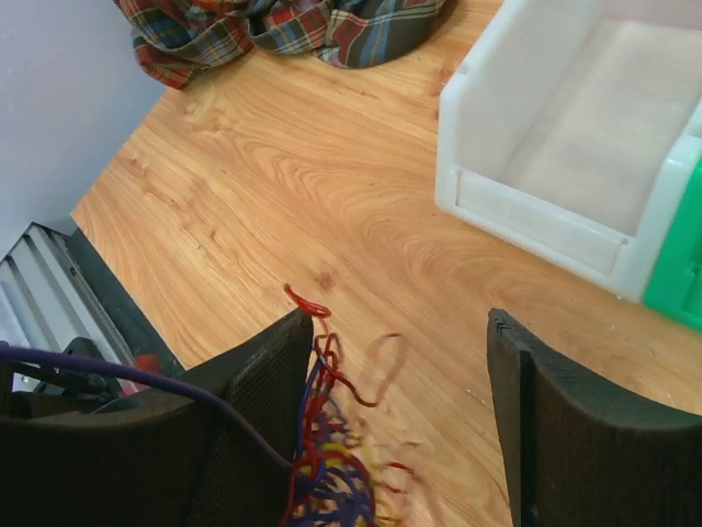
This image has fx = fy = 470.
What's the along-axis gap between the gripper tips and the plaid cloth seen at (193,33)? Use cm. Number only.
35.5
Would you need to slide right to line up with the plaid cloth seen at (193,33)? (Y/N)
N
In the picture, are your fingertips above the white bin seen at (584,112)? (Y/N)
N
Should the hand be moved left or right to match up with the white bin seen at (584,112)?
right
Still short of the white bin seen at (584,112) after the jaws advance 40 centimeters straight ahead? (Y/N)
N
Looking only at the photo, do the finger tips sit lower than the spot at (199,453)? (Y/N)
N
